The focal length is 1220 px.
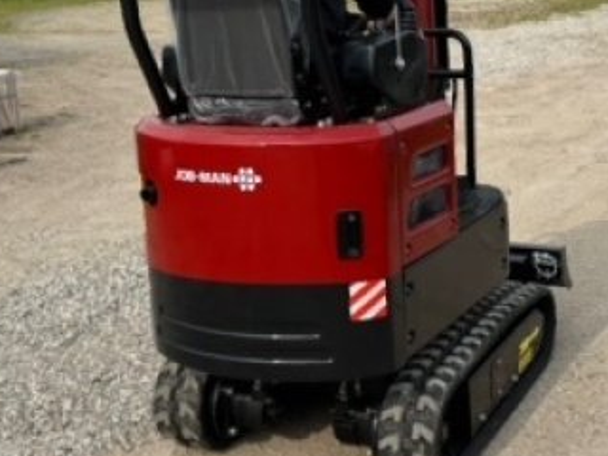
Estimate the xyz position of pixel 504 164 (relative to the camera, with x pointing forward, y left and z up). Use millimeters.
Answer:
(10217, -1698, 540)

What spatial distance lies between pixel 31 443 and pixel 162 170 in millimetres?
1566

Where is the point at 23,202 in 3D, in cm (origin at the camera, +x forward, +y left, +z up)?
(1020, 231, 22)

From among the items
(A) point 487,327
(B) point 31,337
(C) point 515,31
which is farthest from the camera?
(C) point 515,31

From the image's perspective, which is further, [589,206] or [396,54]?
[589,206]

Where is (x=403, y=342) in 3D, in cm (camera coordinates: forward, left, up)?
(435, -36, -41)

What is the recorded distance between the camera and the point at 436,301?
463 centimetres

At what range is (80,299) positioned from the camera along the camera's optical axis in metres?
7.20

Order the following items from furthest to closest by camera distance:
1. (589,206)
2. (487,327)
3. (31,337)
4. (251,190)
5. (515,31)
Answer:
(515,31) → (589,206) → (31,337) → (487,327) → (251,190)

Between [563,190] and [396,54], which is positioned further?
[563,190]

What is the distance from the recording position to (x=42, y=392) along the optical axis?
19.0ft

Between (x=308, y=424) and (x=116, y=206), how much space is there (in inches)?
191

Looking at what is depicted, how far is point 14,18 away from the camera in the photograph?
1171 inches

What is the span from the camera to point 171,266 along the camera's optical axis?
446 cm

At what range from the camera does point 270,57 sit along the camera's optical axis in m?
4.08

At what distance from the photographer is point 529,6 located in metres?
25.2

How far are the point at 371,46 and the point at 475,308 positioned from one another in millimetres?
1498

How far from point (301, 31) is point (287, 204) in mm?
584

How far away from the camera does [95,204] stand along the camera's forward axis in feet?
32.6

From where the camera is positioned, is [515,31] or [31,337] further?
[515,31]

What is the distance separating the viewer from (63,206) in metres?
9.94

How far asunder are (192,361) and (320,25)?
1367mm

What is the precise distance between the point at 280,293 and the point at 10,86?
10019 mm
